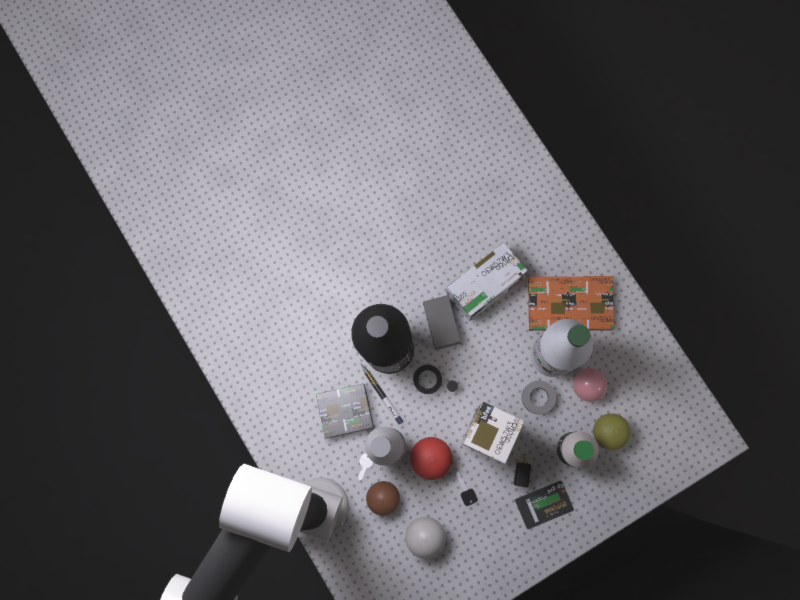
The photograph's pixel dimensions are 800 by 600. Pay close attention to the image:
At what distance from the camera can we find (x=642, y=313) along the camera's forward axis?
157.3cm

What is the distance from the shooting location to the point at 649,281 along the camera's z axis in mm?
2381

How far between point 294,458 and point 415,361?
0.27 meters

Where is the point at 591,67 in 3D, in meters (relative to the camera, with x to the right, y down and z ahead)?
(0.520, -0.631, 2.475)

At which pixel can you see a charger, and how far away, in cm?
(522,472), 150.6 cm

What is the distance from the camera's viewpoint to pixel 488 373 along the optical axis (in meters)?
1.57

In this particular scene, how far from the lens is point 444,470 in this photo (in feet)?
4.90

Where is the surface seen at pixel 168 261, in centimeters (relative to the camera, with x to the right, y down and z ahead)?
(-41.1, -6.8, 162.1)

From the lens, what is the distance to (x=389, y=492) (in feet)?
4.90

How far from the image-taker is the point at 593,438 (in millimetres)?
1455

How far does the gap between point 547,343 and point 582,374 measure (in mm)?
173

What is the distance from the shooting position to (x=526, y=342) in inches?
61.94

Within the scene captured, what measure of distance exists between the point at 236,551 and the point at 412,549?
54.3 cm

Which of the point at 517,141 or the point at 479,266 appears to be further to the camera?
the point at 517,141

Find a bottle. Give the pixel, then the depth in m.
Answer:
[562, 348], 1.339 m

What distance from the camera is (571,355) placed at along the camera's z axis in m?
1.34

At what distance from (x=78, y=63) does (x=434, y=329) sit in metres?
0.83

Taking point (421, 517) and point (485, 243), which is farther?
point (485, 243)
